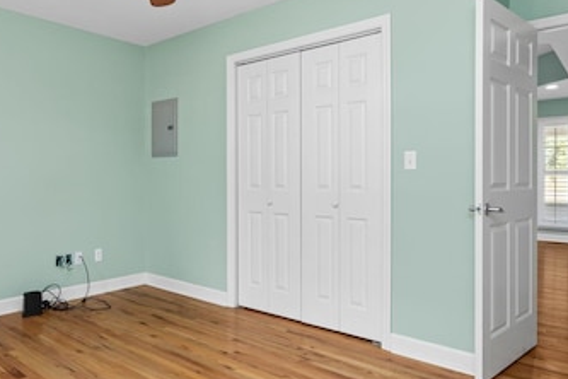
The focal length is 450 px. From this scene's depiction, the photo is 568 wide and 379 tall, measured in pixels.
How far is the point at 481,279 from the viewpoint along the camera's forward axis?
2.70 m

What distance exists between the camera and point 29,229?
138 inches

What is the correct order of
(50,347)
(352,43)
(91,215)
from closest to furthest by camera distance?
(50,347), (352,43), (91,215)

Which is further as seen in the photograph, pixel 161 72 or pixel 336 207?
pixel 161 72

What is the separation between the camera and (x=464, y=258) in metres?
2.89

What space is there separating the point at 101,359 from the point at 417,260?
6.76 feet

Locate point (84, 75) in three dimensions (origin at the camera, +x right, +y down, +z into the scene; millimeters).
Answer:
(-1879, -1069, 3902)

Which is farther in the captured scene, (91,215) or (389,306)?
(91,215)

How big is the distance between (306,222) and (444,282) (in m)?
1.03

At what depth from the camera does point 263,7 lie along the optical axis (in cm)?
364

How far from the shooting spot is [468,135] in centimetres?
287

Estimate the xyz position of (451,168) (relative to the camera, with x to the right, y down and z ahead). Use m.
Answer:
(0.95, -0.13, 2.93)

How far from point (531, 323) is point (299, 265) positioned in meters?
1.50

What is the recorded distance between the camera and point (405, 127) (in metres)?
3.08

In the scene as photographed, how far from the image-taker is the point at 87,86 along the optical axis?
3.94 m

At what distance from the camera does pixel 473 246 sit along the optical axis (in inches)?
113

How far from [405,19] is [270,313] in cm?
237

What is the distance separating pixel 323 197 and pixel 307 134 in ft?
1.61

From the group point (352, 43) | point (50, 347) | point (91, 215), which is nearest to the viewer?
point (50, 347)

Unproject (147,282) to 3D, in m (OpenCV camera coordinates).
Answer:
(-1.44, 0.96, 4.50)

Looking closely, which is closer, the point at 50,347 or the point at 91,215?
the point at 50,347

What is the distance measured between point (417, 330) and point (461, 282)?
0.42m

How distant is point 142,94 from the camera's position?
4488 millimetres
